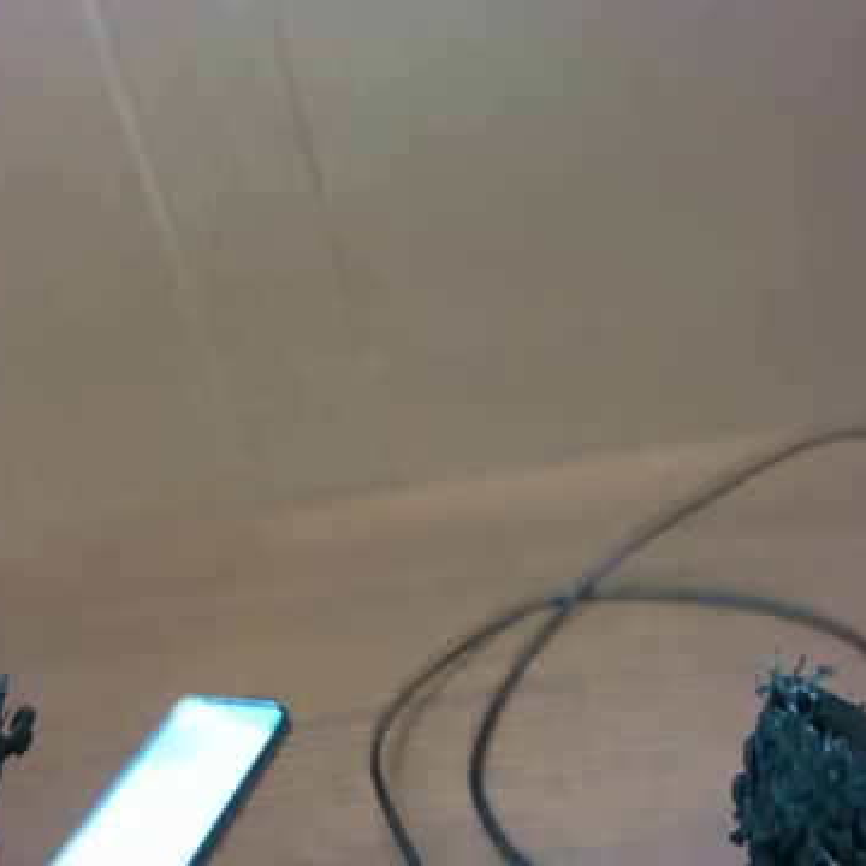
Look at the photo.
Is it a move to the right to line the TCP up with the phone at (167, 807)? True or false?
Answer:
false
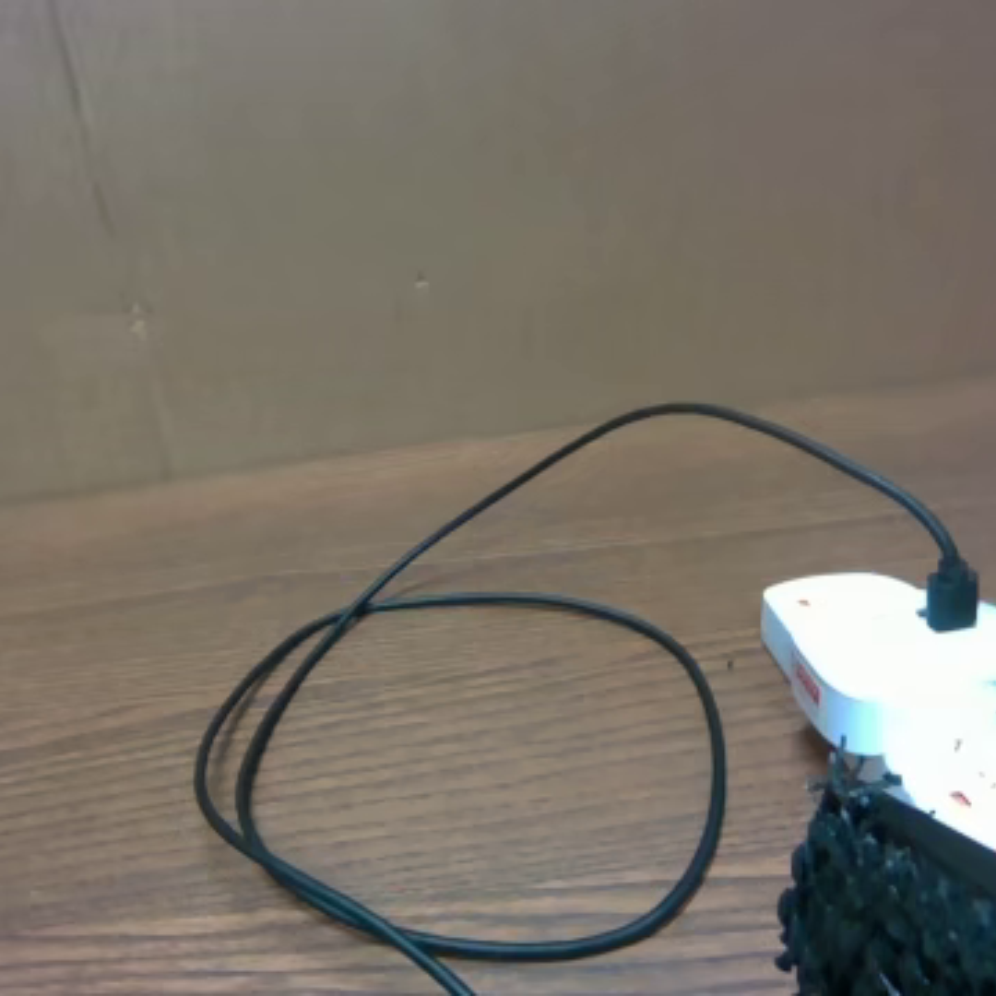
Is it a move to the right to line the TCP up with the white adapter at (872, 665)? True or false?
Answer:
true
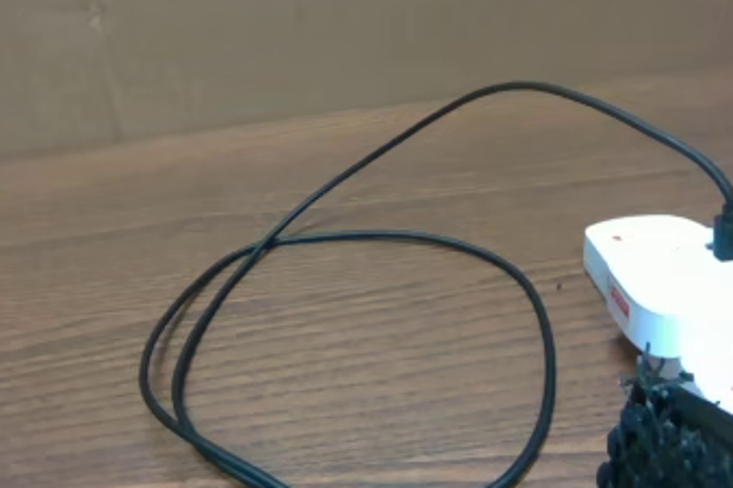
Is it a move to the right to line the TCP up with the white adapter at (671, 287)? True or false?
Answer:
true
